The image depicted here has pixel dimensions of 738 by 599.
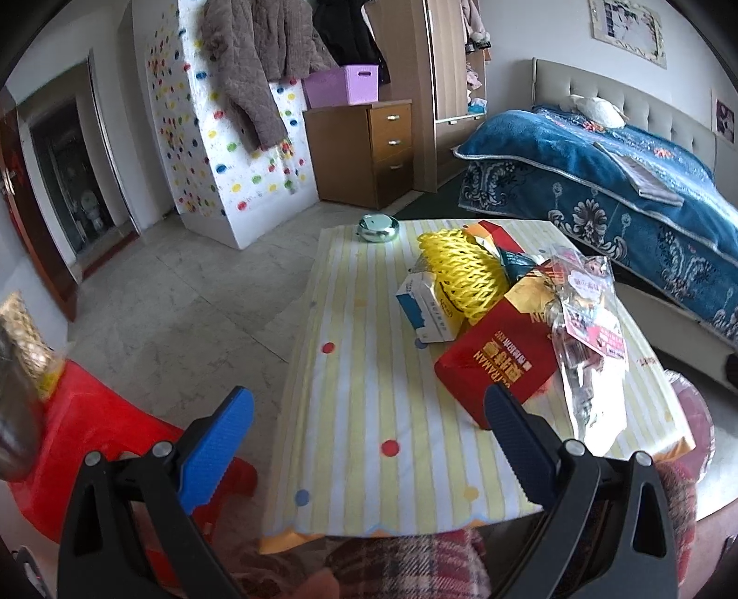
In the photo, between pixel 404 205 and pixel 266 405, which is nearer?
pixel 266 405

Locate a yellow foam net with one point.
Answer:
(457, 272)

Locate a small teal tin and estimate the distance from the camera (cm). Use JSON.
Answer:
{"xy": [377, 228], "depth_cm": 43.9}

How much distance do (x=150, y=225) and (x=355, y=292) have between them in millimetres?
2794

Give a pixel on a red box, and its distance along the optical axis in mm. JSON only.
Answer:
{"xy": [498, 365], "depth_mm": 213}

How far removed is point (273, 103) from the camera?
3.250 ft

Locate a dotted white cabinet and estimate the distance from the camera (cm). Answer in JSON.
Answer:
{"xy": [228, 151], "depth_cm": 107.9}

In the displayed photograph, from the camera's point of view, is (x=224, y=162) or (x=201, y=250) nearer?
(x=224, y=162)

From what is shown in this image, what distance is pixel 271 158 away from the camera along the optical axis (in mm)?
1283

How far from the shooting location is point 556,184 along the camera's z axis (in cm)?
50.1

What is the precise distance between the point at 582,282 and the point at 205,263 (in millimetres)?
1546

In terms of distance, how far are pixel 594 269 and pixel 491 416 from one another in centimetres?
24.4

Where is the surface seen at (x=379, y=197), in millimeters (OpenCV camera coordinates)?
(58, -543, 1455)

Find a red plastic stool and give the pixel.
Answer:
(85, 429)

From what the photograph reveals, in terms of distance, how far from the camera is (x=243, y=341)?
2.945 feet

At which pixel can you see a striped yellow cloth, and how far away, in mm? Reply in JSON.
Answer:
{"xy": [369, 369], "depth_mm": 272}

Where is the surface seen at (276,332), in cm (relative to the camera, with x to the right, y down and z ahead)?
(-30.8, 10.9, 91.8)

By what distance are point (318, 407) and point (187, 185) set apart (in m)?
1.636

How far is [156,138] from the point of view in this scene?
1.214 meters

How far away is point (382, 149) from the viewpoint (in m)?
1.310

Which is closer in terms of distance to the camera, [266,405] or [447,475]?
[447,475]

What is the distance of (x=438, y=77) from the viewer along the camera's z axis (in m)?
1.214

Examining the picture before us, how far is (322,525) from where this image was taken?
0.535 ft
